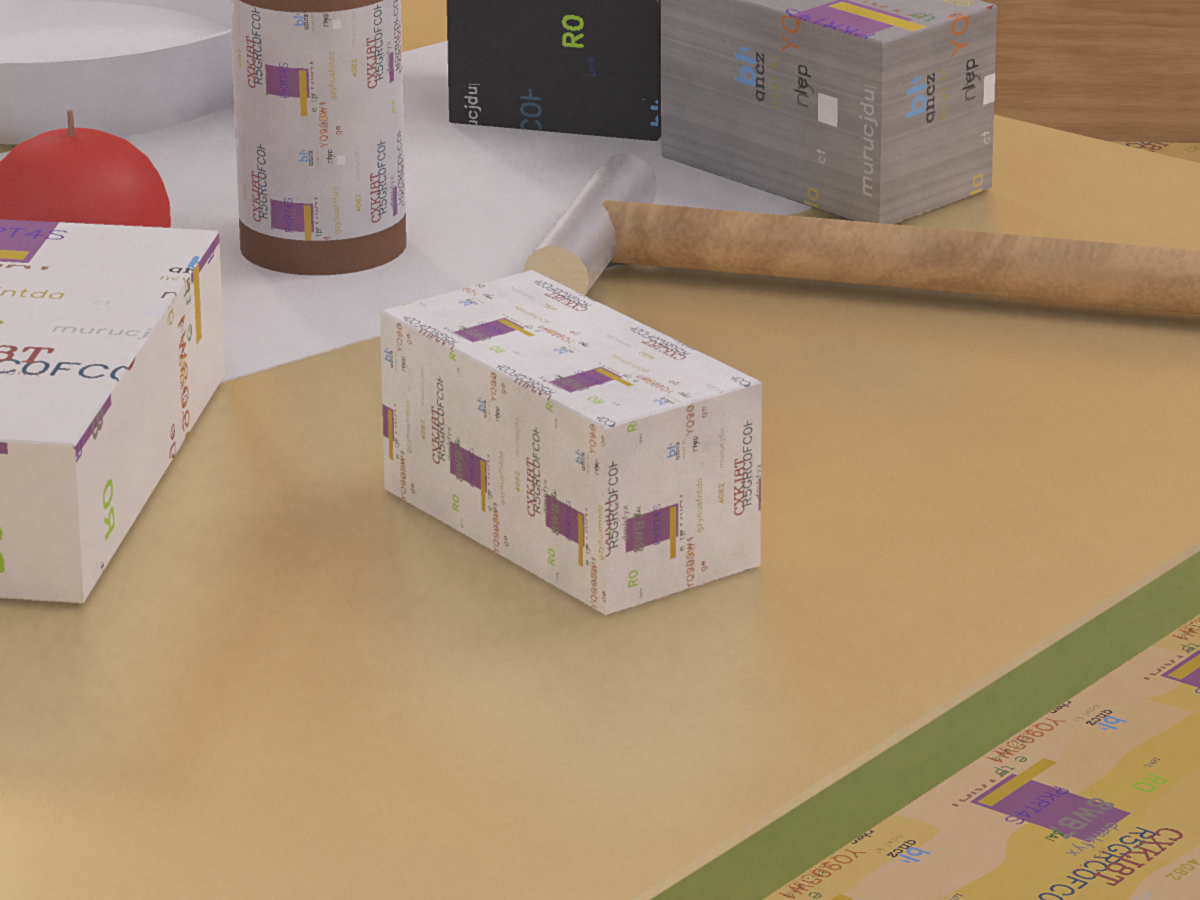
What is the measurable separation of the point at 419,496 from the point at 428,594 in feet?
0.231

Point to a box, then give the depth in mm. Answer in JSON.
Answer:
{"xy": [834, 99], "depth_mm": 1906}

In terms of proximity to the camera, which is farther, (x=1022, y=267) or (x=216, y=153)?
(x=216, y=153)

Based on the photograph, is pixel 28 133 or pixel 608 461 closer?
pixel 608 461

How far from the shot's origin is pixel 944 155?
75.77 inches

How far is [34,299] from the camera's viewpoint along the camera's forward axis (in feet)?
5.518

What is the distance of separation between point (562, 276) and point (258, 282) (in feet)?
0.416

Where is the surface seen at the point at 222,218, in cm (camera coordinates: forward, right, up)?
(192.7, -15.6, 9.6)

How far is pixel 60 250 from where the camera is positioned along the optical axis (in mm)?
1727

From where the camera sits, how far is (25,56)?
211.1cm

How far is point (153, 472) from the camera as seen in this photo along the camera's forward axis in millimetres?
1668

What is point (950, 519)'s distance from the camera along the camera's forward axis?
64.76 inches

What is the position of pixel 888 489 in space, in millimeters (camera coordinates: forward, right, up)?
(1669, 103, -14)

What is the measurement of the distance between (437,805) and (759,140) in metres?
0.564

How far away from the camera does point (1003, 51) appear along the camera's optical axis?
448.1 centimetres

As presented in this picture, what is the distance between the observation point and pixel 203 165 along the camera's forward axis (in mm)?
1987

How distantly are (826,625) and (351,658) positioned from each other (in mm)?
160

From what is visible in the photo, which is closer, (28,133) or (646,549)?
(646,549)
